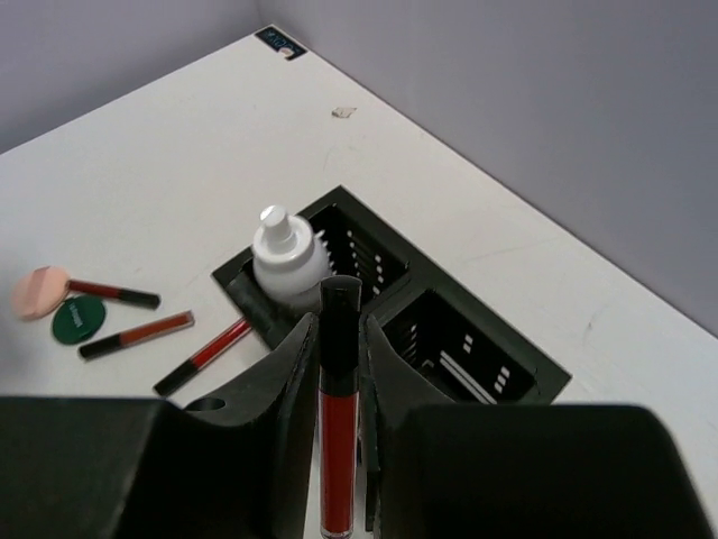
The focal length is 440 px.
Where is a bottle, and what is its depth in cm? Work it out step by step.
Pixel: (290, 257)
Endpoints: (275, 300), (304, 219)
Size in the image = √((304 - 275)² + (300 - 219)²) = 86 px
Real size ≈ 5.0 cm
Depth = focal length · real size / size in the image = 440 · 5.0 / 86 = 25.6 cm
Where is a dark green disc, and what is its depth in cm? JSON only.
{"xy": [79, 319], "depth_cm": 41.9}
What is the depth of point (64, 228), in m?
0.50
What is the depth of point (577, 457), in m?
0.03
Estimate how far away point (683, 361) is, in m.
0.34
